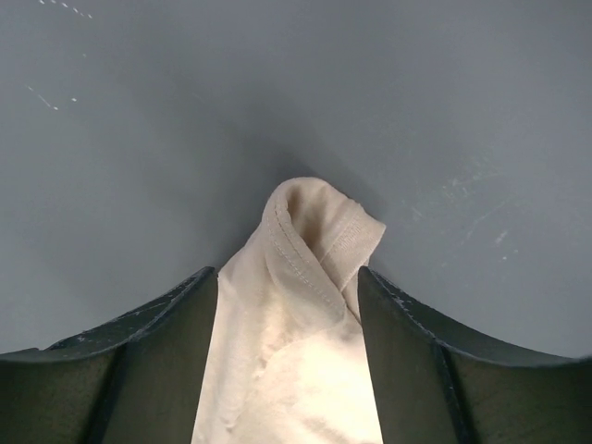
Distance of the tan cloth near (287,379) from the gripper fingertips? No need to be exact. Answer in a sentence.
Measured from the fingertips, the tan cloth near (287,379) is 0.08 m away.
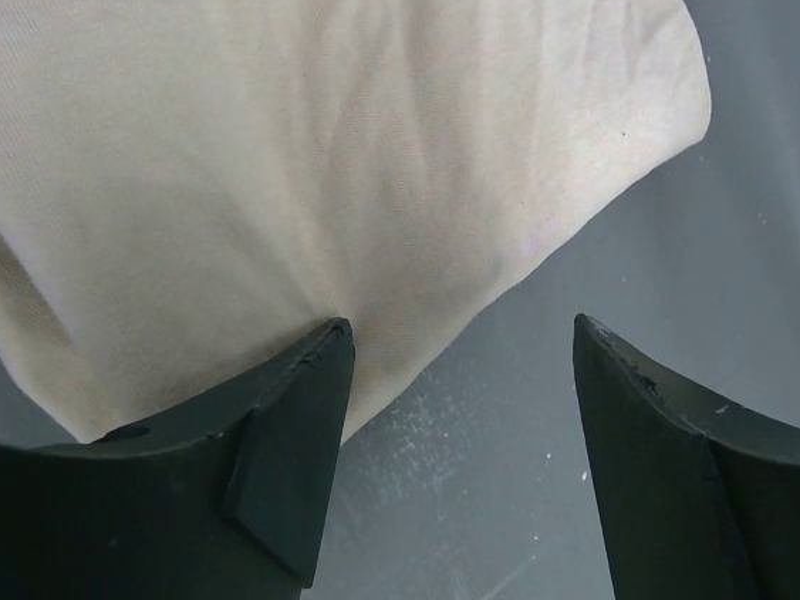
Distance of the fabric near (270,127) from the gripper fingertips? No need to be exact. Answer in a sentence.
Measured from the fingertips, the fabric near (270,127) is 0.07 m away.
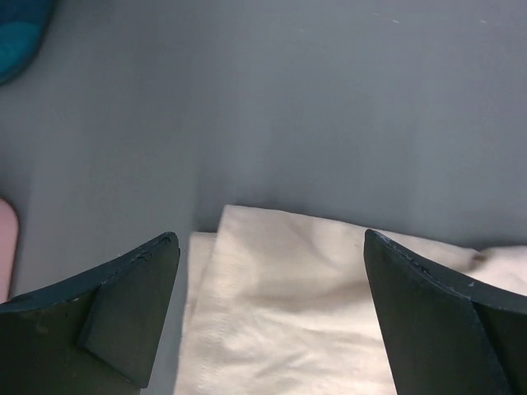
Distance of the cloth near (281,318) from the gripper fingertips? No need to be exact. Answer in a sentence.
Measured from the fingertips, the cloth near (281,318) is 0.08 m away.
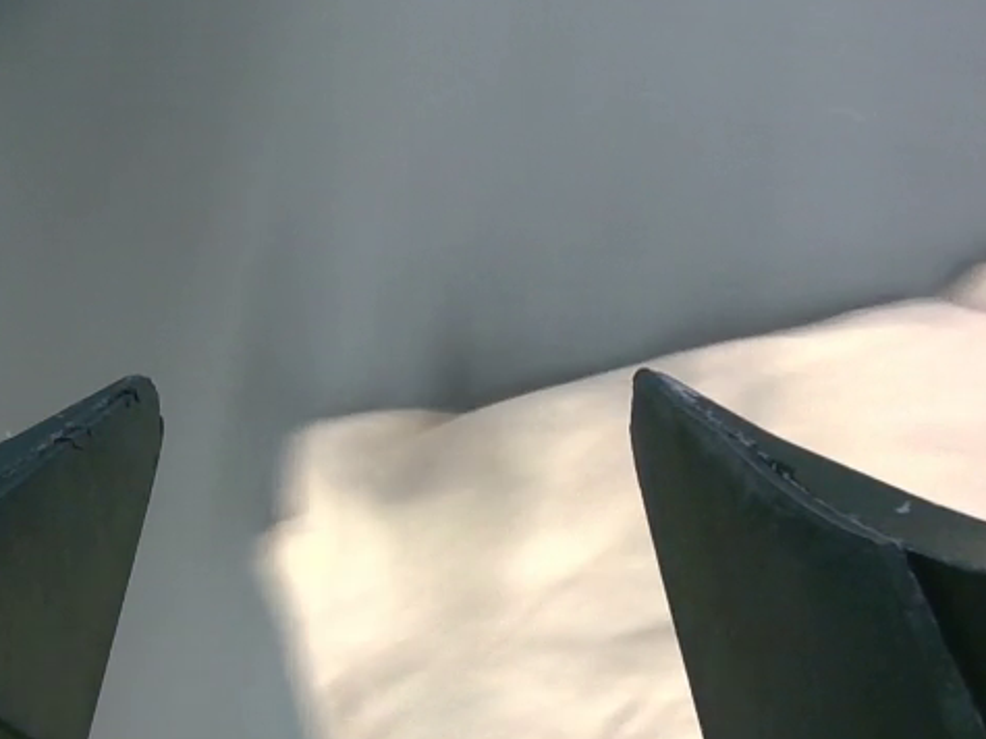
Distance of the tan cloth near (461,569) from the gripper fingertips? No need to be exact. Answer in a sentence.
Measured from the fingertips, the tan cloth near (461,569) is 0.10 m away.
